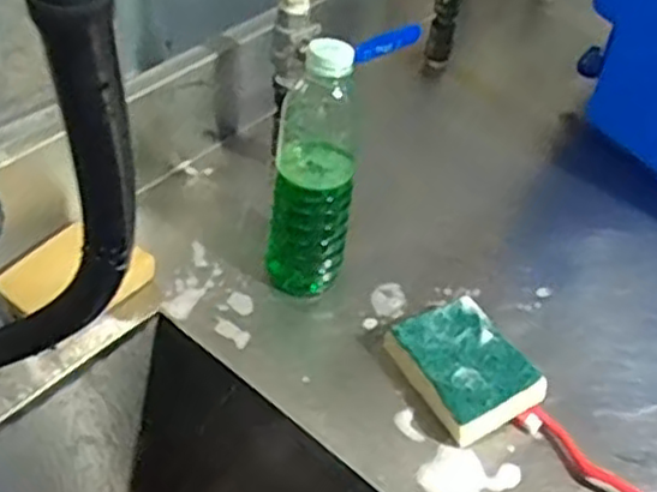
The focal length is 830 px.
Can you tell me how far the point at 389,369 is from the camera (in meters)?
0.628

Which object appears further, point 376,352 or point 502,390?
point 376,352

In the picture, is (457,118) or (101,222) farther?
(457,118)

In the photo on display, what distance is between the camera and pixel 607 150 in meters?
0.811

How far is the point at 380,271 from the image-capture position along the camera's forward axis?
70.6cm

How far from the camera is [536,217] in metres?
0.751

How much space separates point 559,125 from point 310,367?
398mm

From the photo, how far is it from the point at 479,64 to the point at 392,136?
0.350 meters

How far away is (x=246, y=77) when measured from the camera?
78.9 centimetres

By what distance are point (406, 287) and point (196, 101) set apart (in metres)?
0.250

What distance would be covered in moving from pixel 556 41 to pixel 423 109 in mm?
263

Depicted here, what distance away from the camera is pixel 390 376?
2.049 ft

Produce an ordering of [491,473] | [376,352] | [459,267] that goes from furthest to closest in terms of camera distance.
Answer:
[459,267] > [376,352] > [491,473]

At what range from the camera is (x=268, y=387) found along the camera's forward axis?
0.610 m

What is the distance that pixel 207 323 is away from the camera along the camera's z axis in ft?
2.124

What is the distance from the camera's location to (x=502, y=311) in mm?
681

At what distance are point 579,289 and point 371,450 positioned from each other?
24.9cm

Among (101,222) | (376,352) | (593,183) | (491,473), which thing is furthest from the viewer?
(593,183)

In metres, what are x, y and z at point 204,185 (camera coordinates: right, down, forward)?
(-0.112, -0.055, 0.749)

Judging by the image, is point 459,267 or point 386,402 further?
point 459,267

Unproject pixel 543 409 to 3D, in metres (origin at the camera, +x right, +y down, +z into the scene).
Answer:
(0.160, 0.122, 0.614)

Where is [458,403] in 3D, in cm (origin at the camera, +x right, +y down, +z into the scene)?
(9.1, 11.1, 58.1)
